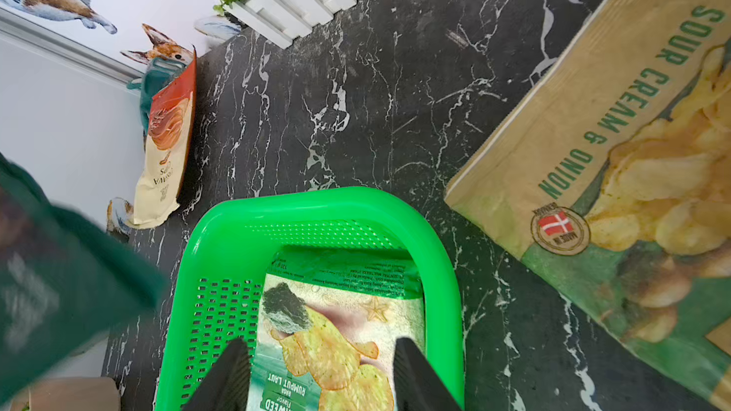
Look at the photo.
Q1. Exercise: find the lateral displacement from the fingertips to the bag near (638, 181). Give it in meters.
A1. right 0.173 meters

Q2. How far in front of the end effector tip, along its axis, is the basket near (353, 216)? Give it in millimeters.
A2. 123 millimeters

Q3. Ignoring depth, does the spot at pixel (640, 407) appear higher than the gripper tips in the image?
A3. no

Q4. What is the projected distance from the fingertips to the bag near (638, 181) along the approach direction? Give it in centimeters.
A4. 9.8 centimeters

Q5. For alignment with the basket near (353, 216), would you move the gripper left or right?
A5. right

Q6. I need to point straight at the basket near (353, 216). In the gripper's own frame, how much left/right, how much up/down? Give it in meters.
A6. right 0.020 meters; down 0.041 meters

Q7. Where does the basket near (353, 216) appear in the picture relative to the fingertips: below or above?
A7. above

